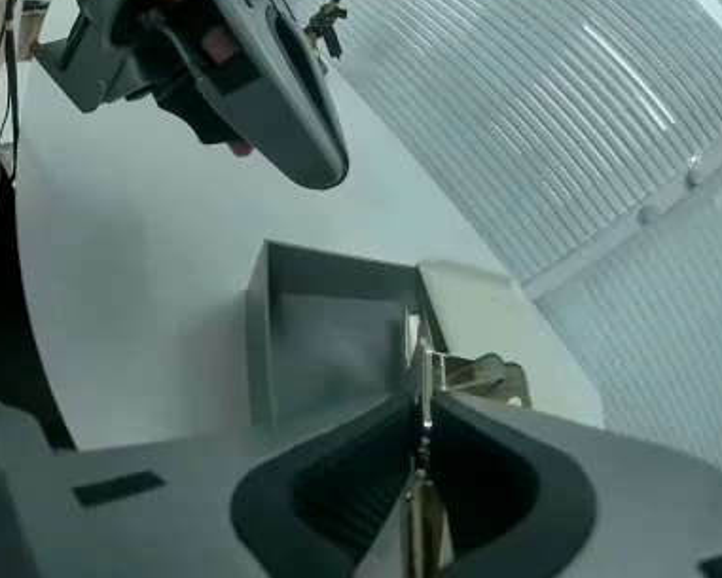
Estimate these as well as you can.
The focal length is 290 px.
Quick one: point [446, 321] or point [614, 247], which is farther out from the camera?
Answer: point [614, 247]
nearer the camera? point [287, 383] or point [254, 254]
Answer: point [287, 383]
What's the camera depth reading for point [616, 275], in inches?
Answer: 16.4
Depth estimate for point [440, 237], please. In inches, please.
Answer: 17.5
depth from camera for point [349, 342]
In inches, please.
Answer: 9.1
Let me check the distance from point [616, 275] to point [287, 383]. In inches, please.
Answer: 23.0
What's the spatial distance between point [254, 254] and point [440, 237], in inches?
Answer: 12.0
